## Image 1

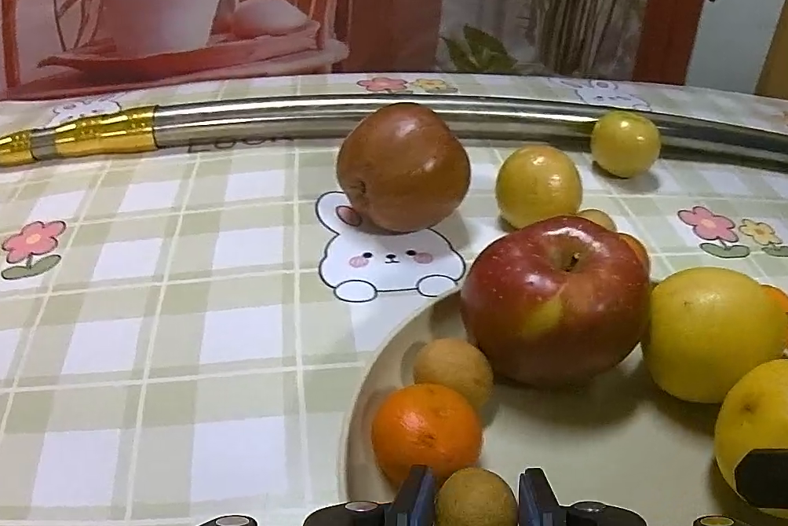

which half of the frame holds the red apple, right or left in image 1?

Right

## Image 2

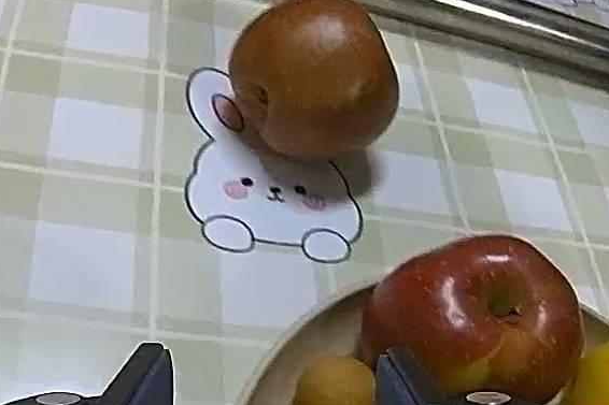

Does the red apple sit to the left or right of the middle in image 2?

Right

